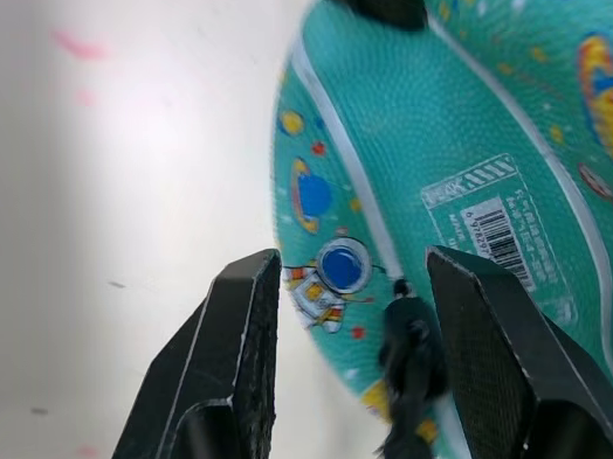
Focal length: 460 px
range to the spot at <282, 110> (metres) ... 0.152
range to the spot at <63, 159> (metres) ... 0.192
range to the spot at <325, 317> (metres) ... 0.159
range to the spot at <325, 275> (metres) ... 0.159
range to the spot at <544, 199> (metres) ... 0.129
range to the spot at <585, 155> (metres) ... 0.111
